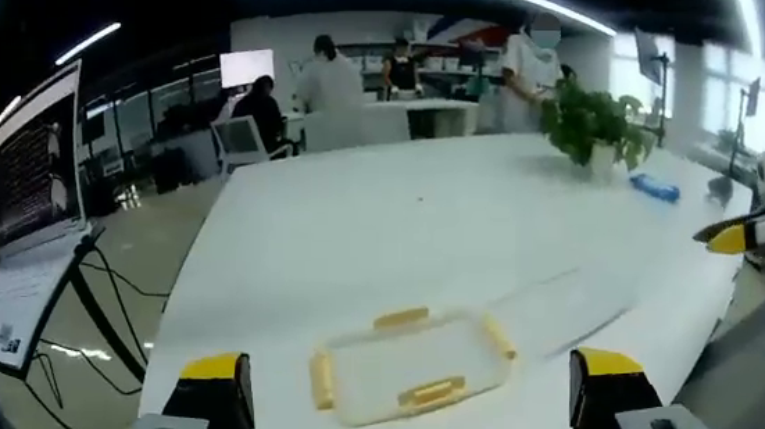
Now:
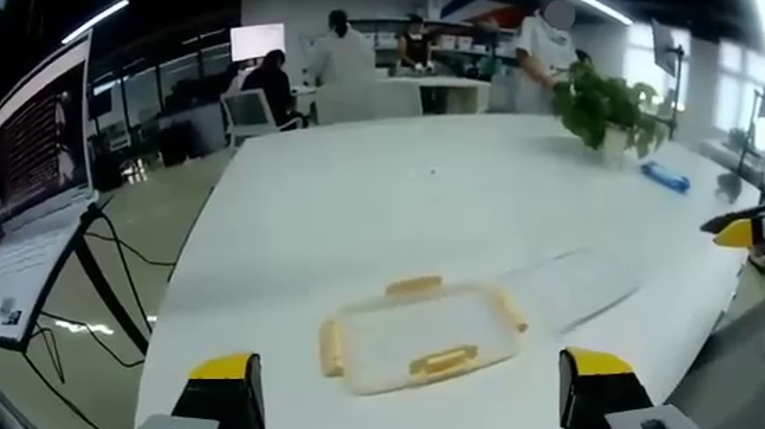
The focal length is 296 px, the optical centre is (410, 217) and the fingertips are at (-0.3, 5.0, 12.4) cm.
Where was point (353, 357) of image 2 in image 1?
[343, 390]
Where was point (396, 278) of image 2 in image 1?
[384, 311]
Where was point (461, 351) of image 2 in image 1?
[448, 382]
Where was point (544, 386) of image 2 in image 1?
[535, 412]
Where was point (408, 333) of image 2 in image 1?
[396, 366]
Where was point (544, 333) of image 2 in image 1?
[534, 359]
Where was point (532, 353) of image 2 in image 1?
[521, 380]
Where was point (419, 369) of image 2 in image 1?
[408, 401]
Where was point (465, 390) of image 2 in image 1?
[455, 420]
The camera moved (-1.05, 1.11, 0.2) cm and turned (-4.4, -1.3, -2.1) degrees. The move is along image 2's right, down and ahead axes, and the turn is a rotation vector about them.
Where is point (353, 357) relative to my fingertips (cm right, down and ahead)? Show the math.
Match in image 1: (343, 390)
Lens distortion: too large to triangulate
Depth ~ 25.5 cm
Right of the camera ~ -5.4 cm
Down from the camera ~ 13.2 cm
From the fingertips = (right, down, depth) - fingertips = (-5.4, 13.2, 25.5) - (-0.3, 5.0, 12.4) = (-5.1, 8.2, 13.1) cm
Would closing now pinch that exact spot? no
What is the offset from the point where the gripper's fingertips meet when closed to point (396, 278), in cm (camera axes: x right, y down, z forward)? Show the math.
Match in image 1: (384, 311)
Lens distortion: small
Without the rotation = (384, 311) rotated by (4.4, 1.3, 2.1) degrees = (388, 286)
Shift in x = 388 - 396 = -8 px, too small to triangulate
Depth ~ 35.6 cm
Right of the camera = (x - centre x) * depth / focal length = (396 - 410) * 35.6 / 296 = -1.7 cm
Down from the camera = (y - centre y) * depth / focal length = (278 - 217) * 35.6 / 296 = 7.3 cm
From the fingertips = (right, down, depth) - fingertips = (-1.7, 7.3, 35.6) - (-0.3, 5.0, 12.4) = (-1.4, 2.3, 23.2) cm
Would closing now pinch that exact spot? no
